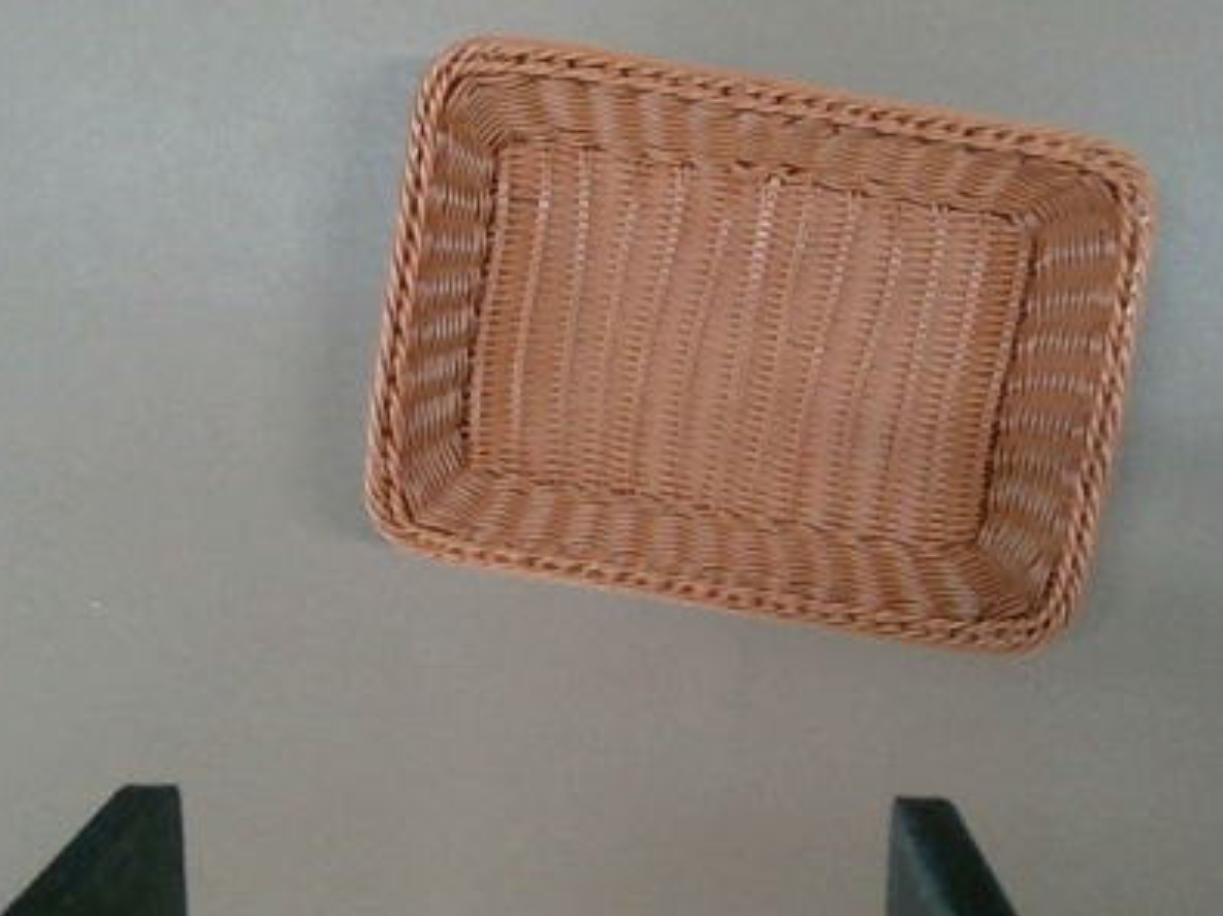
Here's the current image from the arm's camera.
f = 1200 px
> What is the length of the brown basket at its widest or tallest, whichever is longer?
around 13.5 inches
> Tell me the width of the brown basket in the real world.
Probably around 9.6 inches.
